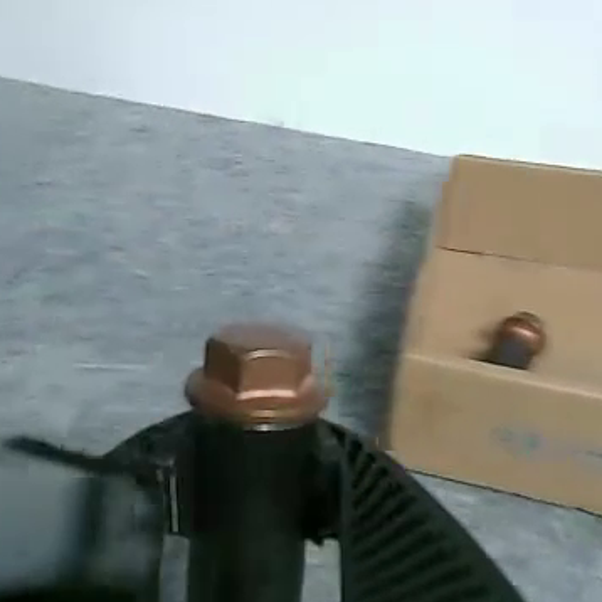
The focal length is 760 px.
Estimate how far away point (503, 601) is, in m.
0.085
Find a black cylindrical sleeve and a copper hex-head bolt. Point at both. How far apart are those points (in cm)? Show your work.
Black cylindrical sleeve: at (249, 533), depth: about 11.2 cm
Copper hex-head bolt: at (256, 375), depth: about 10.8 cm
Gap across the image: about 2.4 cm
Depth gap = 11.2 - 10.8 = 0.4 cm
Distance = sqrt(gap across the image^2 + depth gap^2) = sqrt(2.4^2 + 0.4^2) = 2.4 cm
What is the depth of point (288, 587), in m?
0.118
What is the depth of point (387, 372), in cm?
30.5
